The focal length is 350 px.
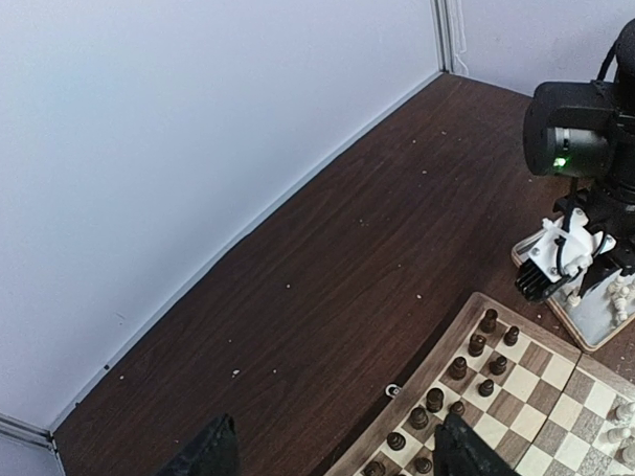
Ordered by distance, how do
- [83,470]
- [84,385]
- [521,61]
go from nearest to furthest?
[83,470], [84,385], [521,61]

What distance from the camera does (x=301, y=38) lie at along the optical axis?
1.664 feet

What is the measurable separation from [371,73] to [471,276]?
1.459ft

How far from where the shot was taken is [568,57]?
0.521m

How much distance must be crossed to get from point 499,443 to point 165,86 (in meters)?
0.563

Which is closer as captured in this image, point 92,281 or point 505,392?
point 505,392

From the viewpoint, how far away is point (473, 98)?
0.638m

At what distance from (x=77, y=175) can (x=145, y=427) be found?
0.351 meters

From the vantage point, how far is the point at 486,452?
64 mm

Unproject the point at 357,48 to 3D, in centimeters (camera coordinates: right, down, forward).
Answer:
(7.0, -35.1, 58.8)

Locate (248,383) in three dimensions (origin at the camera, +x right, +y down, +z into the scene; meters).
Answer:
(-0.088, 0.181, 0.410)

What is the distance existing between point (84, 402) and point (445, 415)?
55.2cm

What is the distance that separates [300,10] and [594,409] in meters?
0.653

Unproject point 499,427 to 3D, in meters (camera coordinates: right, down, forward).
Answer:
(0.174, 0.181, 0.273)

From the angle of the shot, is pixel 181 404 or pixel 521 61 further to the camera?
pixel 521 61

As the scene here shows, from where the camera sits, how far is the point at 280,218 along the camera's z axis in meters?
0.576

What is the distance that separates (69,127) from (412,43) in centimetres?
66.8

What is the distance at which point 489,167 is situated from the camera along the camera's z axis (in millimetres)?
512

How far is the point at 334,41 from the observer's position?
1.803 ft

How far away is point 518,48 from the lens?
0.601m

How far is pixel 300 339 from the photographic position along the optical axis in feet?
1.405

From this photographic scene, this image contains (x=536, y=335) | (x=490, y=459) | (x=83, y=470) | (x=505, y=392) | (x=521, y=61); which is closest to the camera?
(x=490, y=459)

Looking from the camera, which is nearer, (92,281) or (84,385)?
(92,281)
